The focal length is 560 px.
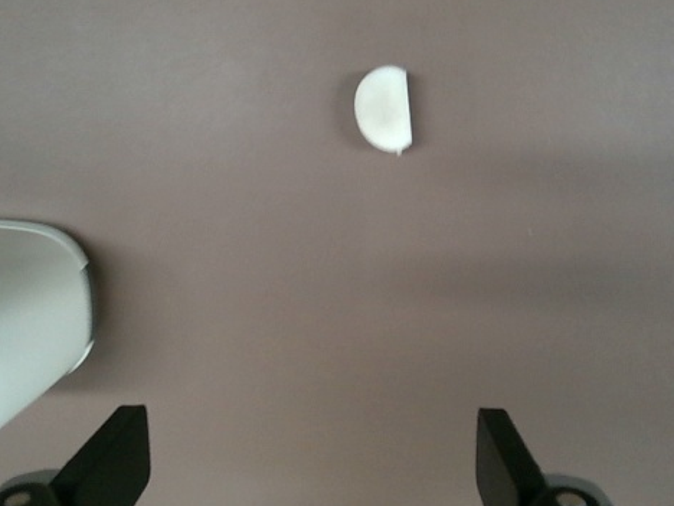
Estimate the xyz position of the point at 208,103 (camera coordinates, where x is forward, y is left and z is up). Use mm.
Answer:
(458, 106, 124)

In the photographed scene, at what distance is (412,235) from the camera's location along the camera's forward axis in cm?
47.7

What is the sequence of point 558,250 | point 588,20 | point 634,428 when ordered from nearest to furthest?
point 588,20
point 558,250
point 634,428

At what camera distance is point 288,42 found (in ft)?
1.46

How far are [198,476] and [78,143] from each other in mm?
325

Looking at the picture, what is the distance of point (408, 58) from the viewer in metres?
0.44

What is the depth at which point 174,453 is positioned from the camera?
1.760 ft

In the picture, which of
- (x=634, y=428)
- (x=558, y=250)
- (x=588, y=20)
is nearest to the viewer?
(x=588, y=20)

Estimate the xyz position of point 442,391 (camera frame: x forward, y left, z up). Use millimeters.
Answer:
(509, -96, -125)

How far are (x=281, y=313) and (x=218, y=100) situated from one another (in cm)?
19.0

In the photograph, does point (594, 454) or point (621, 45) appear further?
point (594, 454)

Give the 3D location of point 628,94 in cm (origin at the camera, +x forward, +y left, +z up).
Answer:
(44.1, -23.7, 12.9)

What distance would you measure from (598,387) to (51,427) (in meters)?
0.51

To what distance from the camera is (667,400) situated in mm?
502

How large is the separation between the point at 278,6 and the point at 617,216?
0.33 m

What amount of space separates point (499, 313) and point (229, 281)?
0.24 m

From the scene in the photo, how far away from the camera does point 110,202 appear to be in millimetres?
481

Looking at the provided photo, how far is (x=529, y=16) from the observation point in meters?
0.43

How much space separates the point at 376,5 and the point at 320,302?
0.824ft

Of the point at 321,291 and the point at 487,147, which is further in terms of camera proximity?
the point at 321,291

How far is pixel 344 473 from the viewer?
0.53 metres

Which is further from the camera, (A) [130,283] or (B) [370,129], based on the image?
(A) [130,283]

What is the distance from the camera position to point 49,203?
19.06 inches
